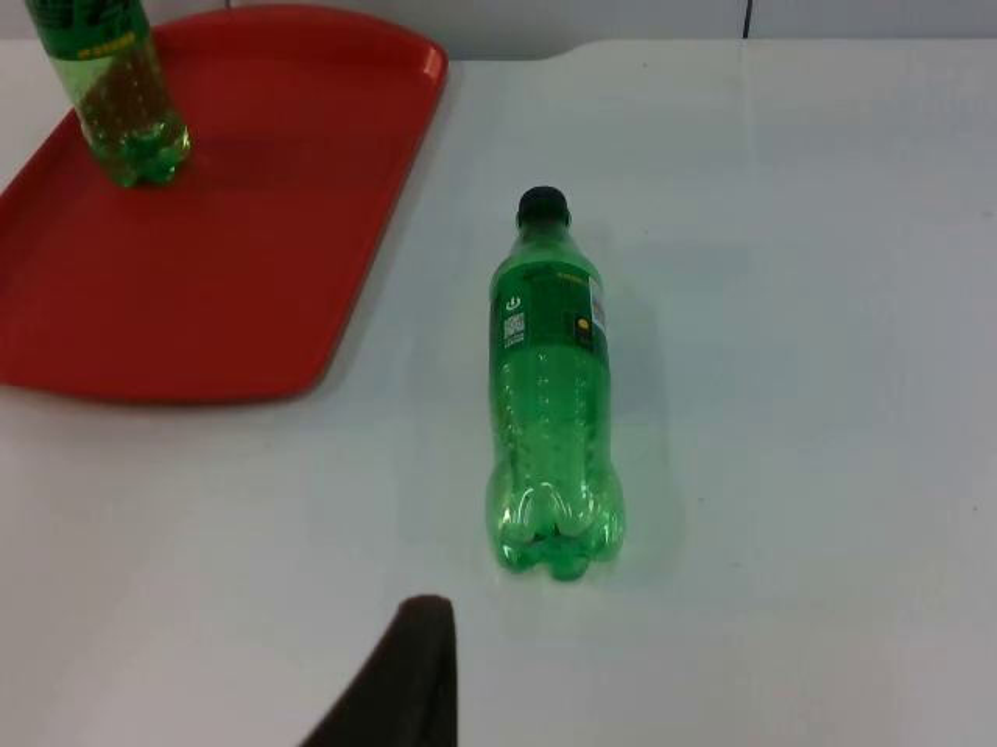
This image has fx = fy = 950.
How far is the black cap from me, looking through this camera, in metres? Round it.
Roughly 0.55 meters

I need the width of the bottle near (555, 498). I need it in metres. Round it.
Roughly 0.06 meters

